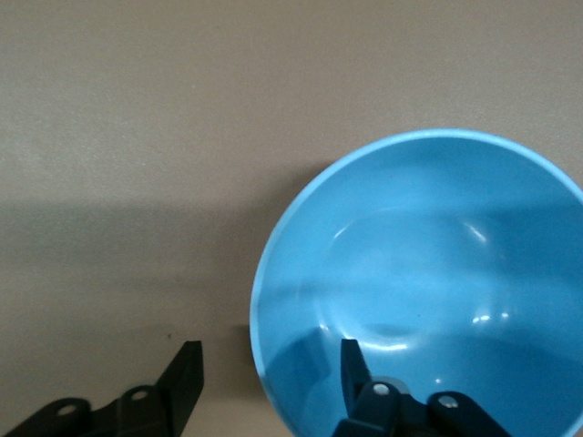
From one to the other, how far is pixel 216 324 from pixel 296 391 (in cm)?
5.9

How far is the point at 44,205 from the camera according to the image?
173 millimetres

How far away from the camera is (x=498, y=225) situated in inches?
6.12

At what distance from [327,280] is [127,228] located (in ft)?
0.334

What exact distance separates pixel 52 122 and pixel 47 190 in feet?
0.109

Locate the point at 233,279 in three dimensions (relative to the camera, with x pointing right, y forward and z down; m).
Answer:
(-0.030, 0.178, 0.029)

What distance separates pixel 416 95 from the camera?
0.567 feet

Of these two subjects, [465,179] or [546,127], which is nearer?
[465,179]

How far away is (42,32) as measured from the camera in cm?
16.7

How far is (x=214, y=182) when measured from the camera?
0.570 feet

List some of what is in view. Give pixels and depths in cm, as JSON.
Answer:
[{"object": "bowl", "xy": [429, 272], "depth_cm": 17.4}]

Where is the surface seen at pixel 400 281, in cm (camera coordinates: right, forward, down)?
(5.2, 17.4, 2.9)

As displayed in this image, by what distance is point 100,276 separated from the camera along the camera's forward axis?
176 millimetres

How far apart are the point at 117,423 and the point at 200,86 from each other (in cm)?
14.2

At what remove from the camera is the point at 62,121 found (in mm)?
170

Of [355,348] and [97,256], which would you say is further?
[97,256]

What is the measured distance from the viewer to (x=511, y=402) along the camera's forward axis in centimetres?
14.8
